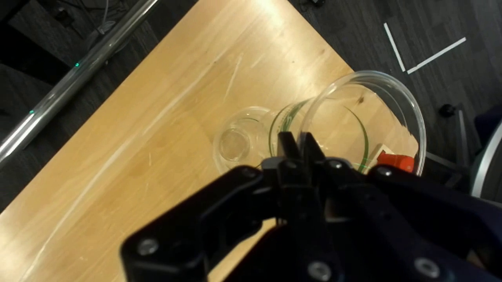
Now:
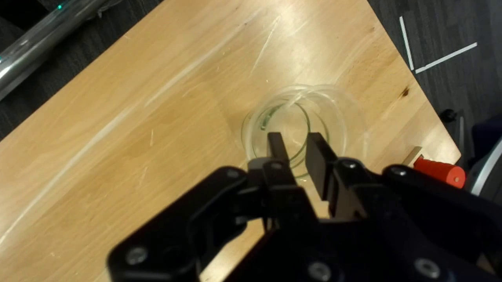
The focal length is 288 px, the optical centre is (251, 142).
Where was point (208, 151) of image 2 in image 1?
[196, 165]
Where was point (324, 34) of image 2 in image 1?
[281, 61]
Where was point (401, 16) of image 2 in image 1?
[385, 23]
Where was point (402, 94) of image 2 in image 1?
[358, 102]
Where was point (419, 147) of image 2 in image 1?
[381, 144]
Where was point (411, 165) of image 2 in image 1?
[375, 160]
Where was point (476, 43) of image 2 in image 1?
[464, 37]
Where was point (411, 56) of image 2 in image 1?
[400, 59]
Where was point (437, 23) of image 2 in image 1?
[423, 24]
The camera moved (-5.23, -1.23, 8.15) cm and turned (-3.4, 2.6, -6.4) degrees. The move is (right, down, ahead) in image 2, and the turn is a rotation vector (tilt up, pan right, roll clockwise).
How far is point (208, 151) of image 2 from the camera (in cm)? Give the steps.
Same point in image 1: (196, 165)
Lens distortion: small
Without the rotation = (196, 165) rotated by (3.4, -2.6, 6.4) degrees = (181, 141)
Parallax in x = 181 − 208 = -27 px
Pixels from centre = 181 − 251 = -70 px
Depth = (focal length × move right − pixels from centre × move ahead) ÷ parallax = (288 × (-5.23) − (-70) × 8.15) ÷ (-27) = (-1506.24 − (-570.5)) ÷ (-27) = -935.74 ÷ (-27) = 34.7 cm
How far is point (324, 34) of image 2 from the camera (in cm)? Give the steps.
Same point in image 1: (281, 61)
Lens distortion: small
Without the rotation = (281, 61) rotated by (3.4, -2.6, 6.4) degrees = (278, 46)
Parallax in x = 278 − 324 = -46 px
Pixels from centre = 278 − 251 = 27 px
Depth = (focal length × move right − pixels from centre × move ahead) ÷ parallax = (288 × (-5.23) − 27 × 8.15) ÷ (-46) = (-1506.24 − 220.05) ÷ (-46) = -1726.29 ÷ (-46) = 37.5 cm
